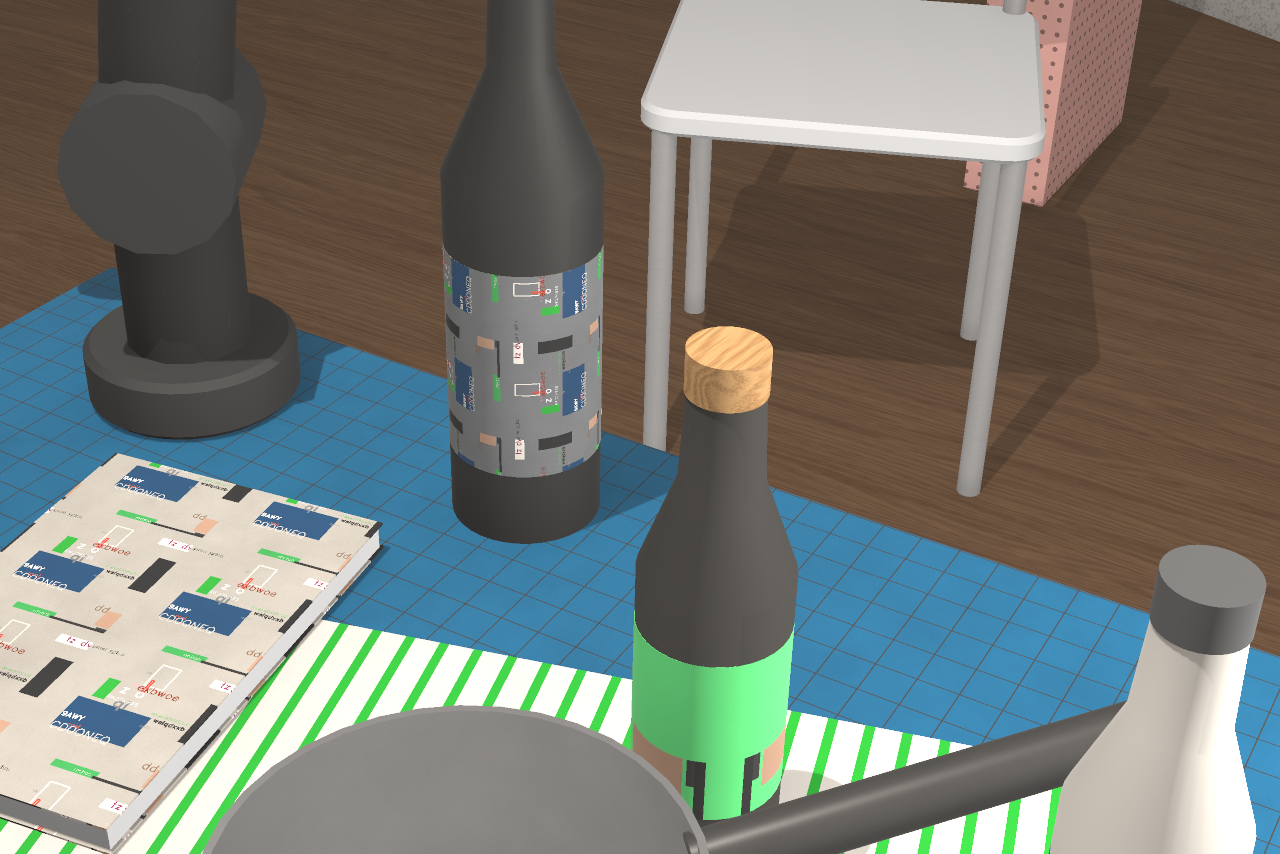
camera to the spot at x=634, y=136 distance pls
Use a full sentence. In camera coordinates, the spot at x=634, y=136 has a depth of 3.11m.
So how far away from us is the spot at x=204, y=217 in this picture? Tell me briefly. The spot at x=204, y=217 appears at a camera distance of 0.95m.
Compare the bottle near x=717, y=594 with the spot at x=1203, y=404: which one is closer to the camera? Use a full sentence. Of the bottle near x=717, y=594 and the spot at x=1203, y=404, the one in front from the camera's view is the bottle near x=717, y=594.
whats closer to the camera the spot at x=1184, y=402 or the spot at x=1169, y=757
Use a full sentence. Of the spot at x=1184, y=402 and the spot at x=1169, y=757, the one in front from the camera's view is the spot at x=1169, y=757.
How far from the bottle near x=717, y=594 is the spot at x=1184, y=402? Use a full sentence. The distance separating the spot at x=1184, y=402 and the bottle near x=717, y=594 is roughly 1.90m.
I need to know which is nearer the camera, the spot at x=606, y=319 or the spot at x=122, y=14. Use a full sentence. Of the two, the spot at x=606, y=319 and the spot at x=122, y=14, the one nearest the camera is the spot at x=122, y=14.
